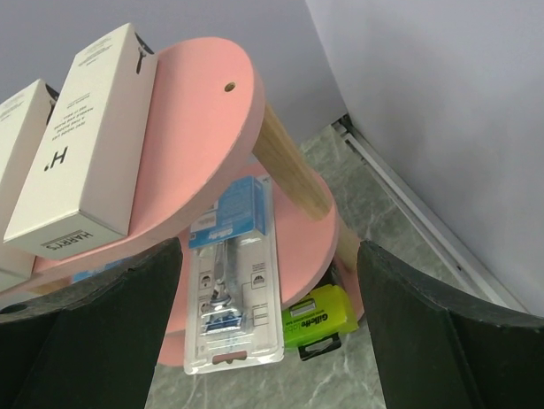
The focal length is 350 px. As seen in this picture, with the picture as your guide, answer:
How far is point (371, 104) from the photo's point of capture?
48.9cm

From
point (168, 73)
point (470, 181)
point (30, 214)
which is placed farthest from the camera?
point (470, 181)

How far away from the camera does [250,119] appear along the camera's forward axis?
202 millimetres

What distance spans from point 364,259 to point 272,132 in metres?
0.135

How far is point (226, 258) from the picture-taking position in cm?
35.1

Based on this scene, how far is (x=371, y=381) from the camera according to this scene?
0.425m

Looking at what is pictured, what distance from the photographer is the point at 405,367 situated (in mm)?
91

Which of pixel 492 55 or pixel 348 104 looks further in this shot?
pixel 348 104

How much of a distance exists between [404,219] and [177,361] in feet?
1.319

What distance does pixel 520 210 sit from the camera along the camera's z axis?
29.5 cm

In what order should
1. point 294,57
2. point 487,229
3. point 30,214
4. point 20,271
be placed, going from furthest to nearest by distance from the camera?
point 294,57 > point 487,229 > point 20,271 > point 30,214

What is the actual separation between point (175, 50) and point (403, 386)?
10.99 inches

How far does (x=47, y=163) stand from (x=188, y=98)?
9.4 cm

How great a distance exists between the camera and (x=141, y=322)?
0.109 m

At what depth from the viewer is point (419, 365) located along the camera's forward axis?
3.20 inches

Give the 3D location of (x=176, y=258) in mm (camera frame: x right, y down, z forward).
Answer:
(-39, 22, 142)

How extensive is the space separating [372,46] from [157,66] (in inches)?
8.96

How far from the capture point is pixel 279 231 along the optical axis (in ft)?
1.161

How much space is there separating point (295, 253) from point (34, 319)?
27.7cm

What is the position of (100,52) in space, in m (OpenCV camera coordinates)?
(-0.124, -0.109, 0.250)

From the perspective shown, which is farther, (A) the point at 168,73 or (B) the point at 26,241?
(A) the point at 168,73

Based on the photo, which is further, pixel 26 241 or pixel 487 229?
pixel 487 229

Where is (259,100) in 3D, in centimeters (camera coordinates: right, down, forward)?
(-0.8, -6.3, 21.1)
